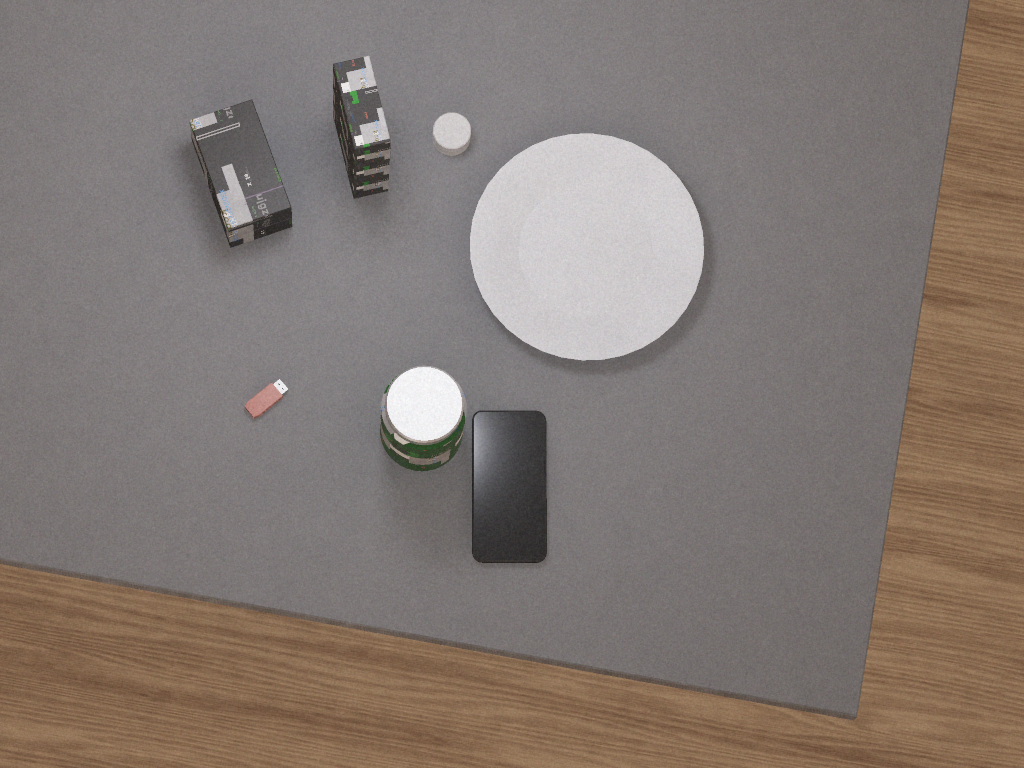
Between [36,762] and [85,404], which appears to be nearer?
[85,404]

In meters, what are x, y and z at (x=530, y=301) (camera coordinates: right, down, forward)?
(0.019, -0.086, 3.922)

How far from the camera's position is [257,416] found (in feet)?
12.745

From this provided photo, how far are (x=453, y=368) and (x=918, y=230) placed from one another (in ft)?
1.688

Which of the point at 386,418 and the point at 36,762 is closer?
the point at 386,418

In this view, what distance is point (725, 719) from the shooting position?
4.503m

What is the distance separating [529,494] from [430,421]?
17.1cm

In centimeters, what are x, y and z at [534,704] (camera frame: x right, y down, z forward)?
(2.7, 38.4, 449.7)

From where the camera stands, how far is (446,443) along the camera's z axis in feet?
12.388

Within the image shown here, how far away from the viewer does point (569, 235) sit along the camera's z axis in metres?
3.944

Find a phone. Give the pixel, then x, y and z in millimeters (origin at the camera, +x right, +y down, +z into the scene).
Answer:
(509, 486), at (-3, 106, 3877)

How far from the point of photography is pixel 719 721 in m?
4.503

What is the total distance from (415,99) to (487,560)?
0.501 metres

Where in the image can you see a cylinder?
(451, 134)

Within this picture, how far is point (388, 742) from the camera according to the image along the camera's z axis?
4.478 m

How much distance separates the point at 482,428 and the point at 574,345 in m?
0.129

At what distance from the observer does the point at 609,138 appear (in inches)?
155.50

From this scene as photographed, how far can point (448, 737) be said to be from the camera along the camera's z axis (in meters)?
4.483
